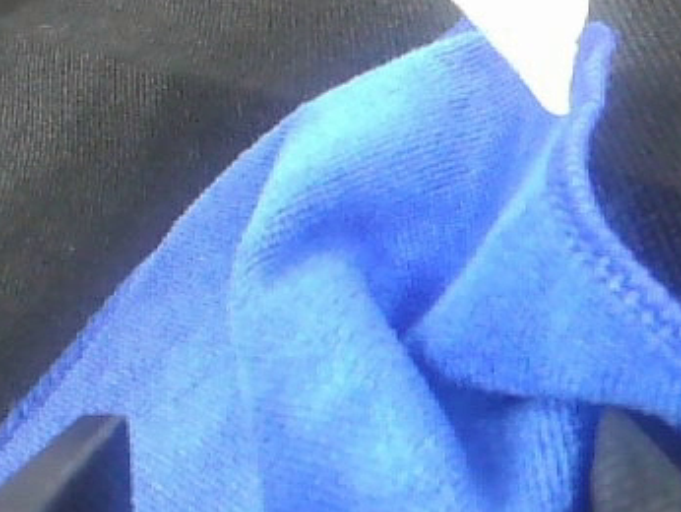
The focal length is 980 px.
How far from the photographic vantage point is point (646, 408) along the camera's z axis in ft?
0.382

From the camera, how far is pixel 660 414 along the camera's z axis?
0.380ft

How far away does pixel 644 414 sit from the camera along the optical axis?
115 millimetres

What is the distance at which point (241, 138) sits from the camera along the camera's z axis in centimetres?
19.2

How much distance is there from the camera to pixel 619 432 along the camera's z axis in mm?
112

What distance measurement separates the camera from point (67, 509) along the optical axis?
0.098 metres
